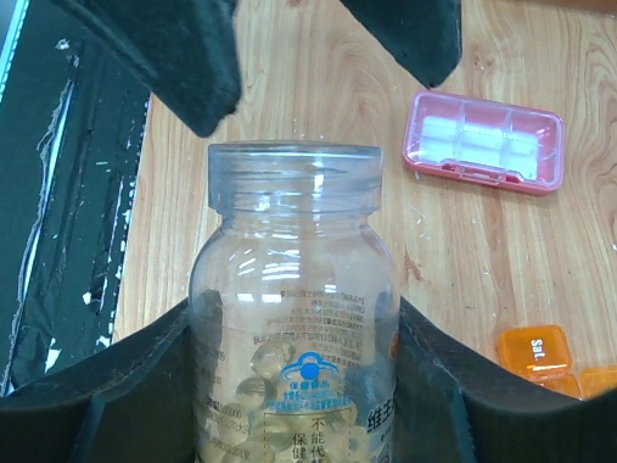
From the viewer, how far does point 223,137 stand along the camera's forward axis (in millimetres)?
370

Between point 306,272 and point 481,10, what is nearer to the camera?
point 306,272

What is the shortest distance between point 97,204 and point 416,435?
0.319 m

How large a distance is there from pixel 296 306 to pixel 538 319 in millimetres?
277

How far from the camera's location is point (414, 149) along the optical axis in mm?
353

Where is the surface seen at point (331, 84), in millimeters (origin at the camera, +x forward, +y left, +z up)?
(388, -19, 119)

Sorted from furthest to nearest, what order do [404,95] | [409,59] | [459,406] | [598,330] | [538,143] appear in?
[404,95] → [538,143] → [598,330] → [409,59] → [459,406]

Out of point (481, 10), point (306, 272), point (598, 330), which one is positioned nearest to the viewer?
point (306, 272)

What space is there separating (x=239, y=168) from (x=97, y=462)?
57mm

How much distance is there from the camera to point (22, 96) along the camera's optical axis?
0.383m

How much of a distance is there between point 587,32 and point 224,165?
16.99 inches

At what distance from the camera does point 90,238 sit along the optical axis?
342 mm

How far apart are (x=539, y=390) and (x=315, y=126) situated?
320 mm

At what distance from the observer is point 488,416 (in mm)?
55

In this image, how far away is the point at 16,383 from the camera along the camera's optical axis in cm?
30.3

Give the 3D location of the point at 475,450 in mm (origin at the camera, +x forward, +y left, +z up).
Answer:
(60, -22, -28)

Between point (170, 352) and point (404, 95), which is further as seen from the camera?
point (404, 95)

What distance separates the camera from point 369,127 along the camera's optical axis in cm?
37.2

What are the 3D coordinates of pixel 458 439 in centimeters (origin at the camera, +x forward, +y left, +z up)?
(6.6, -2.1, -3.0)

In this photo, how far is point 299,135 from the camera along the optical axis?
0.370 m

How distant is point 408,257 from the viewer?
13.09 inches

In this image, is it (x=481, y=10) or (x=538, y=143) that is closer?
(x=538, y=143)

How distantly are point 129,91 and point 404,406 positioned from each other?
362mm
